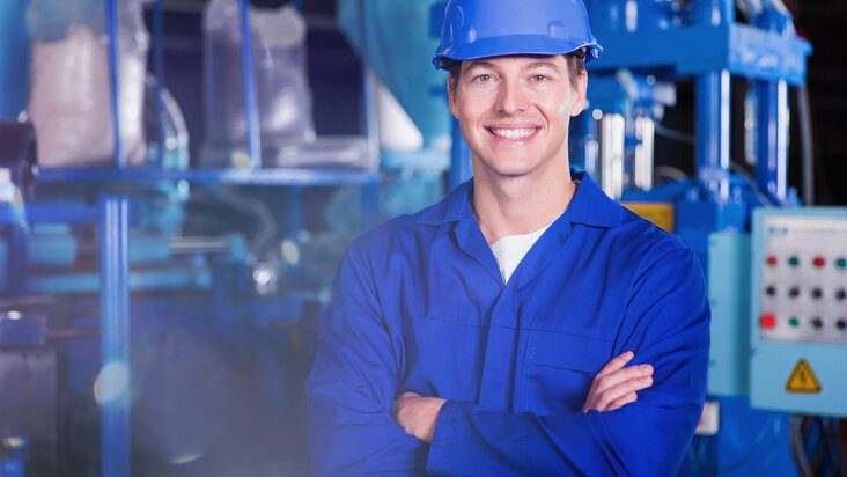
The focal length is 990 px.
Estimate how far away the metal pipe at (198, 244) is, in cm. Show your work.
Endpoints: (169, 245), (227, 244)
Actual size ≈ 23.7 cm
Size in the image = √((227 - 169)² + (245 - 244)²) = 58 px
Depth = focal length · actual size / size in the image = 990 · 23.7 / 58 = 404.5 cm
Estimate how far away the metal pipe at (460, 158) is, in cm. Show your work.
Endpoints: (455, 119), (452, 189)
Actual size ≈ 16.0 cm
Size in the image = √((455 - 452)² + (189 - 119)²) = 70 px
Depth = focal length · actual size / size in the image = 990 · 16.0 / 70 = 226.3 cm
